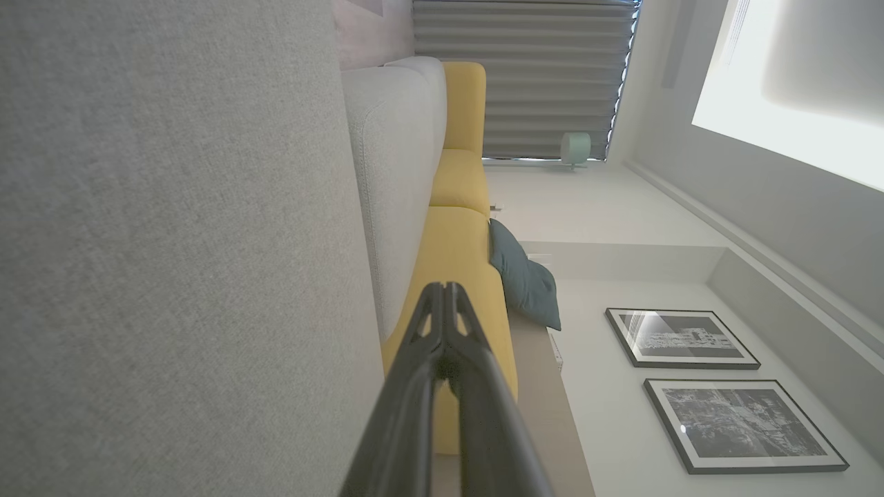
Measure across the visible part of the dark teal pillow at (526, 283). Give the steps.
Physical span ≈ 47.8 cm
Edge pixels: (504, 226), (543, 325)
Span in the image = √((543 - 504)² + (325 - 226)²) = 106 px
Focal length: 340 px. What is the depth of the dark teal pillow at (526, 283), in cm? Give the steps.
Depth = focal length · physical span / span in the image = 340 · 47.8 / 106 = 153.3 cm
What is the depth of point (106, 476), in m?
0.120
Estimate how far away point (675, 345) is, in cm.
168.2
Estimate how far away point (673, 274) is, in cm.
215.9
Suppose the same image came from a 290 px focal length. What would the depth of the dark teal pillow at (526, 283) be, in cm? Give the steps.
Depth = focal length · physical span / span in the image = 290 · 47.8 / 106 = 130.8 cm
